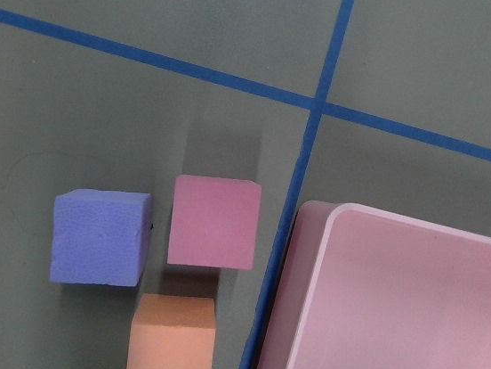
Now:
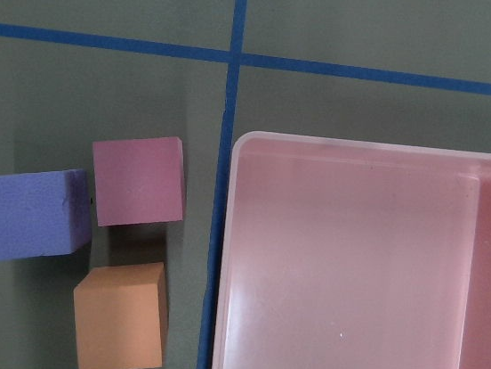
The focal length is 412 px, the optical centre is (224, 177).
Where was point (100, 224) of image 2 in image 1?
[169, 261]
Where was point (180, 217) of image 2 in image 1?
[249, 267]
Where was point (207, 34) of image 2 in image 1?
[295, 77]
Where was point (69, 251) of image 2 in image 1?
[134, 284]
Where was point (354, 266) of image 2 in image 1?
[401, 332]
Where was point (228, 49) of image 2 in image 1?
[313, 96]
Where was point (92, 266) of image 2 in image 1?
[141, 292]
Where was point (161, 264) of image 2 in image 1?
[212, 301]
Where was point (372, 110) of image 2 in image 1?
[444, 178]
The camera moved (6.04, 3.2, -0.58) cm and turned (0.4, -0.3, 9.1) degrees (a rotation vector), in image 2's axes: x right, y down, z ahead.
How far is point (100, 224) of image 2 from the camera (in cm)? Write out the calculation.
Same point in image 1: (169, 261)
Lens distortion: small
With the camera's turn undone = (169, 261) rotated by (-0.4, 0.3, -9.1) degrees = (185, 271)
Disparity in x = 185 - 100 = 85 px
Pixels from centre = 185 - 224 = -39 px
Depth = (focal length * move right - pixels from centre * move ahead) / disparity = (412 * 6.04 - (-39) * (-0.58)) / 85 = (2488.48 - 22.62) / 85 = 2465.86 / 85 = 29.0 cm
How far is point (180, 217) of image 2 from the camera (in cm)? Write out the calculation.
Same point in image 1: (249, 267)
Lens distortion: small
With the camera's turn undone = (249, 267) rotated by (-0.4, 0.3, -9.1) degrees = (265, 265)
Disparity in x = 265 - 180 = 85 px
Pixels from centre = 265 - 224 = 41 px
Depth = (focal length * move right - pixels from centre * move ahead) / disparity = (412 * 6.04 - 41 * (-0.58)) / 85 = (2488.48 - (-23.78)) / 85 = 2512.26 / 85 = 29.6 cm
